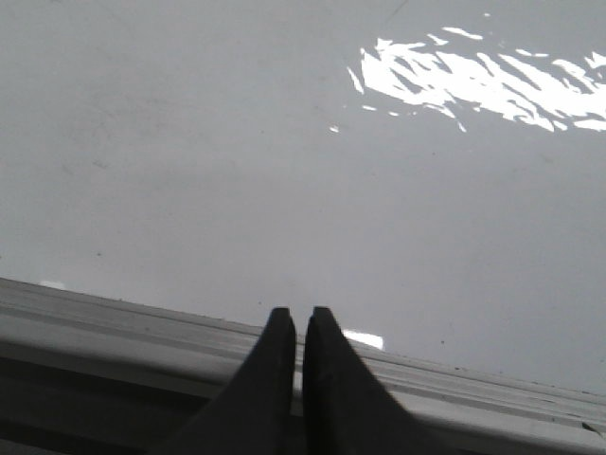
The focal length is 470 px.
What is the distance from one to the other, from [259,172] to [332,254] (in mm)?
43

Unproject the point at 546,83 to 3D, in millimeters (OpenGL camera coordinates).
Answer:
(95, 49, -185)

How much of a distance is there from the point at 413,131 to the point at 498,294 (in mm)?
69

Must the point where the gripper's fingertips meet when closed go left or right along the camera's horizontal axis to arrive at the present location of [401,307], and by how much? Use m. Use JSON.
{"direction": "right", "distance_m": 0.036}

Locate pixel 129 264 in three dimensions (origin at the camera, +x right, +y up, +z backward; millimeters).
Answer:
(-66, -21, -177)

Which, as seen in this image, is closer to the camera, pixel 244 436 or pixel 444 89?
pixel 244 436

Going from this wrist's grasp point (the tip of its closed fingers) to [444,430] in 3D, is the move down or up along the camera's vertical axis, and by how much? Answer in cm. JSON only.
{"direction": "down", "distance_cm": 4.3}

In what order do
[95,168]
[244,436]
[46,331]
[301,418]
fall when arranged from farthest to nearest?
[95,168]
[46,331]
[301,418]
[244,436]

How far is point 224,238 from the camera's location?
0.178m

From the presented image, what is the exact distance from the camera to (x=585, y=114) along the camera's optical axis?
0.183 m

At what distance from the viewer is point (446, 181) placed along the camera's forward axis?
0.590ft

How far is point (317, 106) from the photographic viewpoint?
0.185m

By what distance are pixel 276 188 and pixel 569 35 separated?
0.132 m

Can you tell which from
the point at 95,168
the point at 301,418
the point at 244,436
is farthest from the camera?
the point at 95,168

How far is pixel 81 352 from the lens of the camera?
161mm

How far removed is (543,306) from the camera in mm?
172

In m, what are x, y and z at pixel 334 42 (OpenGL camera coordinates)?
(0.013, 0.067, -0.190)

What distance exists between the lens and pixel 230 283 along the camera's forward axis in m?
0.175

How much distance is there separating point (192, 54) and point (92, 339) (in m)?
0.115

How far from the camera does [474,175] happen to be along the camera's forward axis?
180 mm

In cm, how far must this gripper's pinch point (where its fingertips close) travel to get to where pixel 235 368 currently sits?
5.4

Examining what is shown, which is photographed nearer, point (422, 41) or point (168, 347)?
point (168, 347)

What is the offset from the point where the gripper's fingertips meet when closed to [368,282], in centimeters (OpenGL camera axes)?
(2.5, 0.5, -5.8)

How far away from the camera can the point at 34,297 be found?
0.570ft

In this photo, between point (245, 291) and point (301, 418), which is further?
point (245, 291)

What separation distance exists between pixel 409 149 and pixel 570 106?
2.55 inches

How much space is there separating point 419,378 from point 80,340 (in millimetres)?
119
